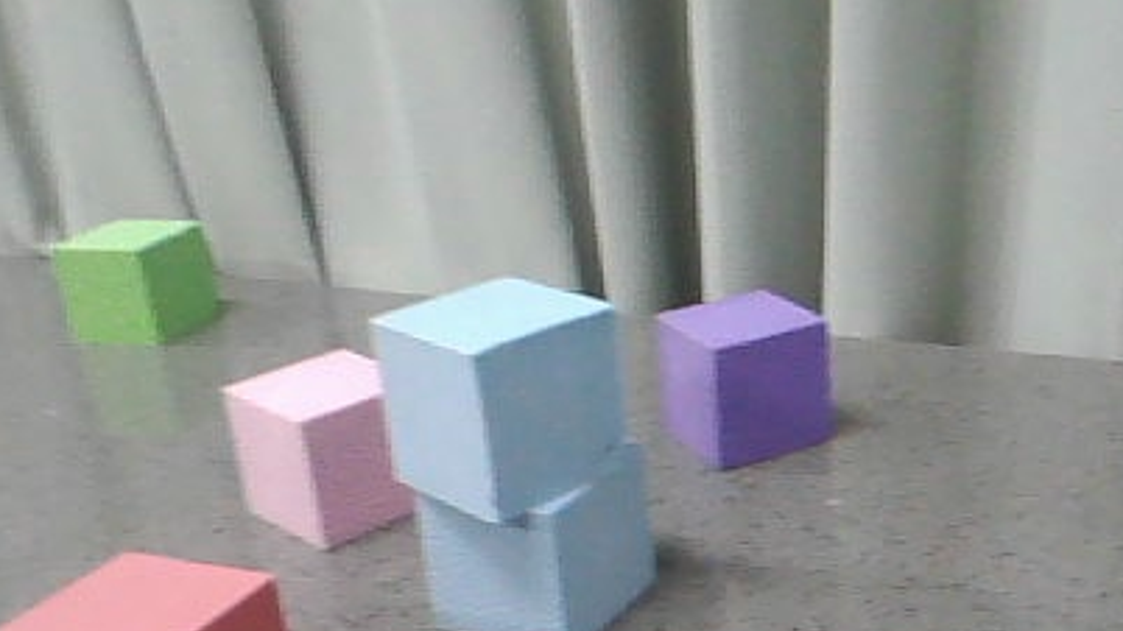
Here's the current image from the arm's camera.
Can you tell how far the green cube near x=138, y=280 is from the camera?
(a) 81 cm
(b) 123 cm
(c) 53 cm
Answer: (a) 81 cm
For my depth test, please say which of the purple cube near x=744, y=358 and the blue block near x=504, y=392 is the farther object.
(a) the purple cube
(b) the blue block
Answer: (a) the purple cube
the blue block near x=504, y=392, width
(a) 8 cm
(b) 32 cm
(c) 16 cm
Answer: (a) 8 cm
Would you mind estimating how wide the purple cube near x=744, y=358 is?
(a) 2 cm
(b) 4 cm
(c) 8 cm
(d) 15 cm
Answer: (c) 8 cm
